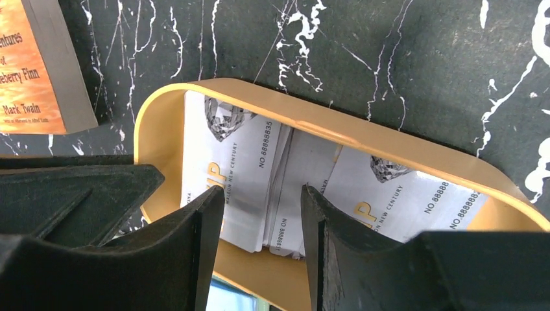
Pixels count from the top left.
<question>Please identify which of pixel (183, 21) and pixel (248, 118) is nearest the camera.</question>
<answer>Pixel (248, 118)</answer>
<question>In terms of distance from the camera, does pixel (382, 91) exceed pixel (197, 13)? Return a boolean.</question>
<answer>False</answer>
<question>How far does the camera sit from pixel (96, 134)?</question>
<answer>22.6 centimeters</answer>
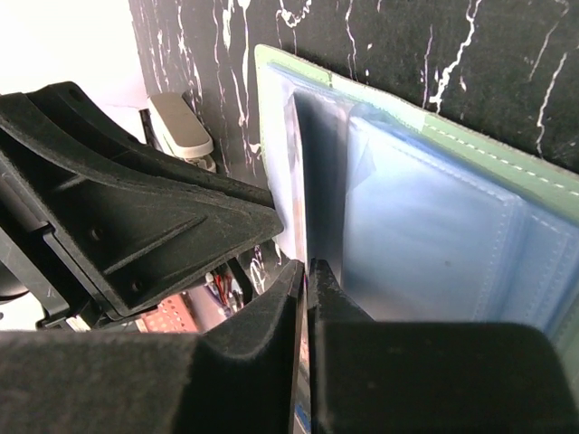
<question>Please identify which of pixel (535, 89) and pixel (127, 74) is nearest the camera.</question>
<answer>Pixel (535, 89)</answer>
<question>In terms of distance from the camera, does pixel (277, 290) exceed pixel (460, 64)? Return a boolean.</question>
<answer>True</answer>
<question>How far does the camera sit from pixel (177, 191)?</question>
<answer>17.2 centimeters</answer>
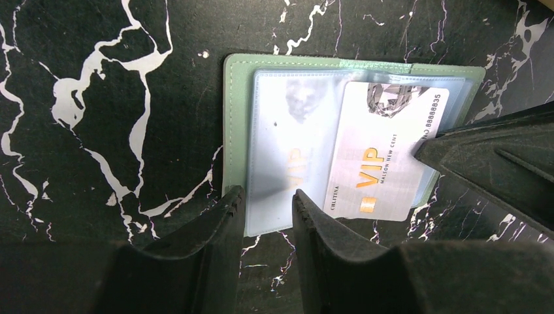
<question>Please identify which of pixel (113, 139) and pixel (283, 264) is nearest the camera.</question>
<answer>Pixel (113, 139)</answer>
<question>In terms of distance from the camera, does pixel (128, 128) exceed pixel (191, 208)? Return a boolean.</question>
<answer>False</answer>
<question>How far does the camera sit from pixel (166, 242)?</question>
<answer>7.7 centimeters</answer>
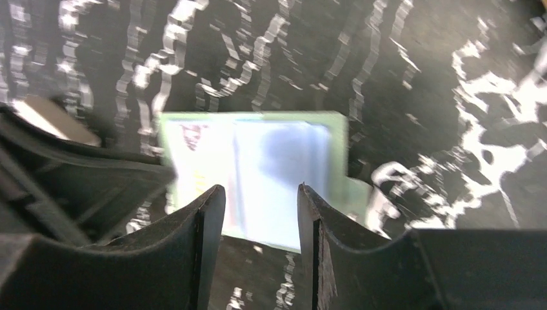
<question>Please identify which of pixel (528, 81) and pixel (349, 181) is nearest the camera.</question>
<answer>Pixel (528, 81)</answer>
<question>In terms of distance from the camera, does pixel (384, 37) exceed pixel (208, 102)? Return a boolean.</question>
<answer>False</answer>
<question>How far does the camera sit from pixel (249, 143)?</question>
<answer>20.0 centimeters</answer>
